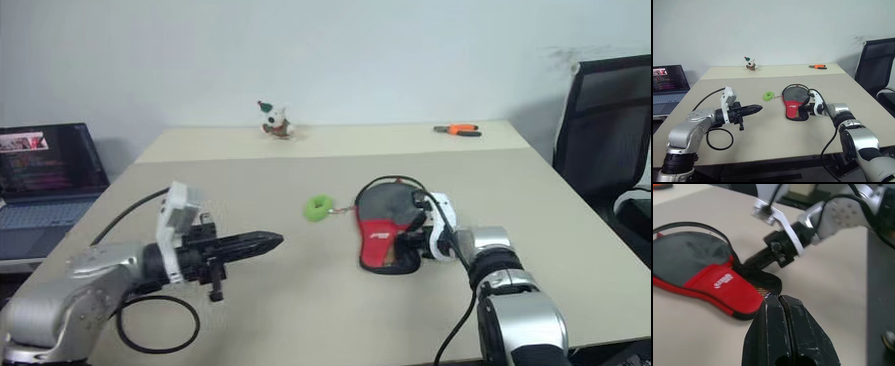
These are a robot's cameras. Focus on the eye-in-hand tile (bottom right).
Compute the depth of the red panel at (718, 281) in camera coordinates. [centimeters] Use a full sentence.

From where the picture was taken, the red panel at (718, 281) is about 32.1 centimeters away.

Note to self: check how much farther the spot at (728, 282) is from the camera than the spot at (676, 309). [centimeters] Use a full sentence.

The additional distance from the camera to the spot at (728, 282), beyond the spot at (676, 309), is 4.5 centimeters.

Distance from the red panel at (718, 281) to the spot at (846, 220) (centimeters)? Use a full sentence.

The real-world distance between the spot at (846, 220) and the red panel at (718, 281) is approximately 22.4 centimeters.

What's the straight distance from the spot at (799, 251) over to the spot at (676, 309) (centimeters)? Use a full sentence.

The straight-line distance between the spot at (799, 251) and the spot at (676, 309) is 20.8 centimeters.

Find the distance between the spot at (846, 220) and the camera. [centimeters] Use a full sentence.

The range from the camera to the spot at (846, 220) is 32.3 centimeters.

